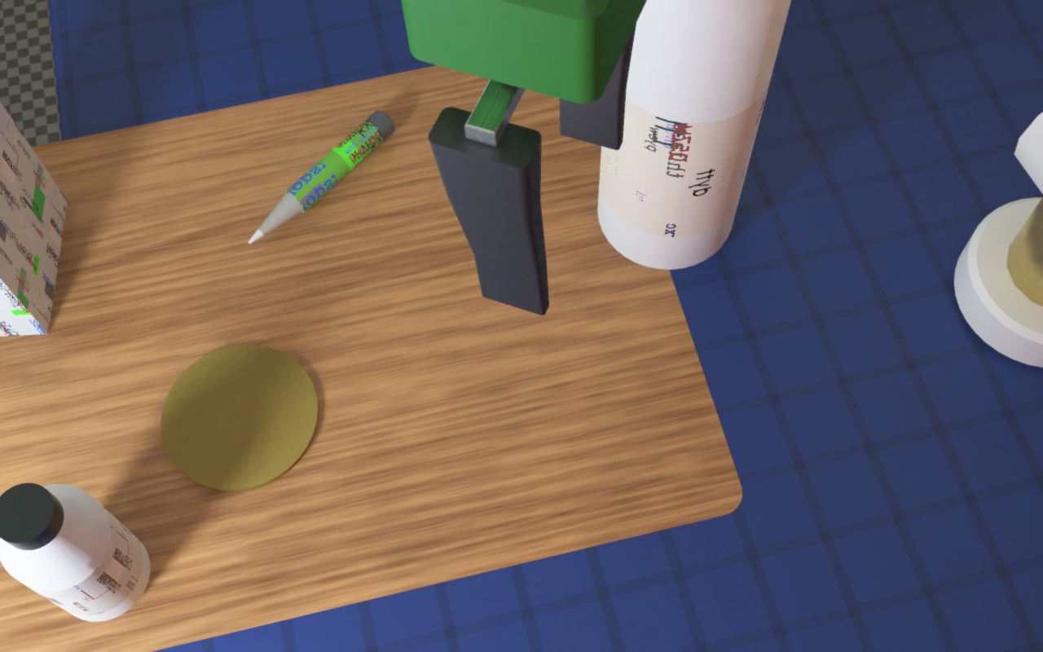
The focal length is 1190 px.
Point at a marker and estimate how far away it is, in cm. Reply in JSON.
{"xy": [328, 171], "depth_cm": 77.3}
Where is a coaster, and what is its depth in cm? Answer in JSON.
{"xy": [239, 418], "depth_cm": 71.1}
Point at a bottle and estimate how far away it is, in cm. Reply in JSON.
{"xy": [71, 550], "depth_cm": 58.9}
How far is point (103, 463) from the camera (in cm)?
70.5
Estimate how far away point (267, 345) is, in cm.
73.7
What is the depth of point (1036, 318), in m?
0.695
